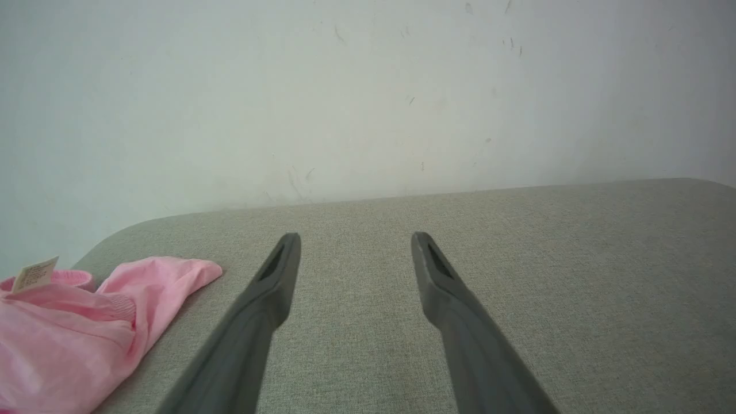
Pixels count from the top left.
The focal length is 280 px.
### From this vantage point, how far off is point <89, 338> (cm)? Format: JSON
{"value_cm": 20}

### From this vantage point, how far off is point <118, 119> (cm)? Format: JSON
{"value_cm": 49}

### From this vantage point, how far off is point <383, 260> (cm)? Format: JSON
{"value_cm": 31}

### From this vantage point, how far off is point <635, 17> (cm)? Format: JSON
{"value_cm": 43}

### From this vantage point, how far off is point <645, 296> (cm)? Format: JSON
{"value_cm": 25}

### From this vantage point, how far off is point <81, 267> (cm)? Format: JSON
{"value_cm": 36}

